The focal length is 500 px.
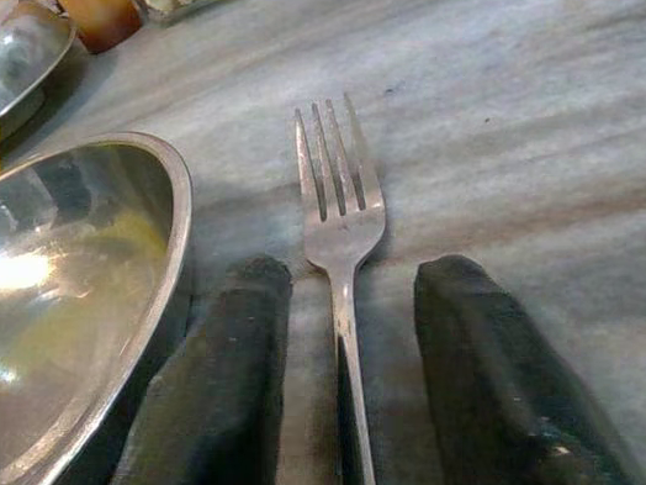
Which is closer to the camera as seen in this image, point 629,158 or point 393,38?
point 629,158

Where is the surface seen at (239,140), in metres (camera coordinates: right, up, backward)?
(-0.030, 0.036, -0.178)

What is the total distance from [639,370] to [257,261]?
80mm

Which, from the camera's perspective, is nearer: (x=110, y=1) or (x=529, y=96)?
(x=529, y=96)

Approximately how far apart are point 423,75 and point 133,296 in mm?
111

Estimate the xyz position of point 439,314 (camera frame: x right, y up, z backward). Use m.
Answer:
(0.021, -0.013, -0.091)

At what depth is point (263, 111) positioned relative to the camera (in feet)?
0.613

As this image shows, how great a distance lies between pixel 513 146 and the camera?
0.408ft

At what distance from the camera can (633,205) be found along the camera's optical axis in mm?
100

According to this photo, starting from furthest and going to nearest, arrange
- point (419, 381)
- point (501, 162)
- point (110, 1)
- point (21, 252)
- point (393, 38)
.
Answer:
point (110, 1) > point (393, 38) > point (21, 252) > point (501, 162) > point (419, 381)

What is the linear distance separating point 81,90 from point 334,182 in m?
0.233

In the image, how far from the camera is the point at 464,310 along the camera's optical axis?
82 millimetres

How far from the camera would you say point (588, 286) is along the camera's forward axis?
91 millimetres

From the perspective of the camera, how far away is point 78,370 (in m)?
0.127

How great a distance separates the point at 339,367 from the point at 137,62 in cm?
26.6

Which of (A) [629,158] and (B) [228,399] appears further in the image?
(A) [629,158]

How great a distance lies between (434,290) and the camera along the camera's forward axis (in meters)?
0.097

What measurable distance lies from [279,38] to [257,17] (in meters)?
0.044

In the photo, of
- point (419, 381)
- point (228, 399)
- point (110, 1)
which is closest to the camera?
point (228, 399)

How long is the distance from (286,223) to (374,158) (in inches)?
1.22

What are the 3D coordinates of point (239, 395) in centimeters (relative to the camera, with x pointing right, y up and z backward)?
(-1.1, -2.1, -6.7)

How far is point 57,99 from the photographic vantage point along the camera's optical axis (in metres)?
0.308

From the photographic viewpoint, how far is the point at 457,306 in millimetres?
85
